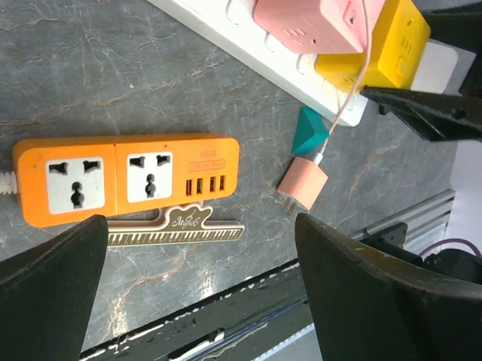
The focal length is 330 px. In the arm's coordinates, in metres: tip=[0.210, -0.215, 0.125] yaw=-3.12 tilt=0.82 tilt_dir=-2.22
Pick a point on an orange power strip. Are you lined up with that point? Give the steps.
Orange power strip: at (115, 174)
Where the gripper would land if lowered vertically: (129, 180)
Gap right in the picture ≈ -0.009 m
Gap up in the picture ≈ 0.005 m
Picture right, in the arm's axes = (cos(yaw), sin(yaw)) = (cos(-3.12), sin(-3.12)) = (-1.000, -0.022)
Picture up, in the arm's axes = (-sin(yaw), cos(yaw)) = (0.022, -1.000)
Move = gap right × picture right + gap up × picture up = -0.009 × (-1.000, -0.022) + 0.005 × (0.022, -1.000) = (0.009, -0.005) m
New position = tip + move = (0.210, -0.215) + (0.009, -0.005) = (0.219, -0.220) m
Length of the move = √(0.009² + (-0.005)²) = 0.010 m
Lined up (within 0.02 m)? 0.010 < 0.02, so yes
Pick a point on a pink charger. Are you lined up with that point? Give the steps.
Pink charger: at (317, 26)
Where the gripper would land if lowered vertically: (129, 180)
Gap right in the picture ≈ 0.118 m
Gap up in the picture ≈ 0.098 m
Picture right, in the arm's axes = (cos(yaw), sin(yaw)) = (cos(-3.12), sin(-3.12)) = (-1.000, -0.022)
Picture up, in the arm's axes = (-sin(yaw), cos(yaw)) = (0.022, -1.000)
Move = gap right × picture right + gap up × picture up = 0.118 × (-1.000, -0.022) + 0.098 × (0.022, -1.000) = (-0.116, -0.101) m
New position = tip + move = (0.210, -0.215) + (-0.116, -0.101) = (0.094, -0.316) m
Length of the move = √((-0.116)² + (-0.101)²) = 0.154 m
Lined up (within 0.02 m)? 0.154 ≥ 0.02, so no
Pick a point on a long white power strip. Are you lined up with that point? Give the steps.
Long white power strip: at (218, 18)
Where the gripper would land if lowered vertically: (129, 180)
Gap right in the picture ≈ 0.072 m
Gap up in the picture ≈ 0.106 m
Picture right, in the arm's axes = (cos(yaw), sin(yaw)) = (cos(-3.12), sin(-3.12)) = (-1.000, -0.022)
Picture up, in the arm's axes = (-sin(yaw), cos(yaw)) = (0.022, -1.000)
Move = gap right × picture right + gap up × picture up = 0.072 × (-1.000, -0.022) + 0.106 × (0.022, -1.000) = (-0.070, -0.108) m
New position = tip + move = (0.210, -0.215) + (-0.070, -0.108) = (0.140, -0.323) m
Length of the move = √((-0.070)² + (-0.108)²) = 0.129 m
Lined up (within 0.02 m)? 0.129 ≥ 0.02, so no
